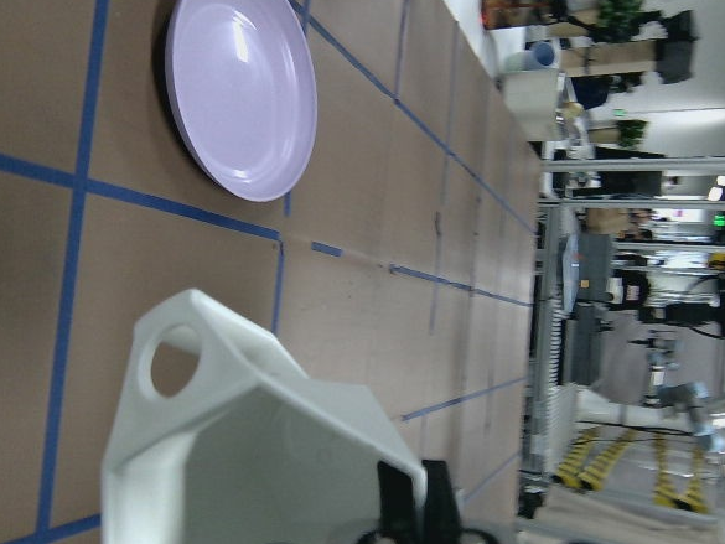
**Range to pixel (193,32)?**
0.46 meters.

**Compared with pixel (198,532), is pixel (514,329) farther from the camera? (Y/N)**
Y.

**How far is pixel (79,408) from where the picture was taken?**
0.40 meters.

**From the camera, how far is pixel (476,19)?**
1.29 meters.

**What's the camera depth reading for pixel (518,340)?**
1.74 meters.

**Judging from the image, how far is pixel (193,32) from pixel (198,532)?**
0.40 meters.

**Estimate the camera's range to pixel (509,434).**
1.73 meters.

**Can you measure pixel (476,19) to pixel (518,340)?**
0.93 meters.

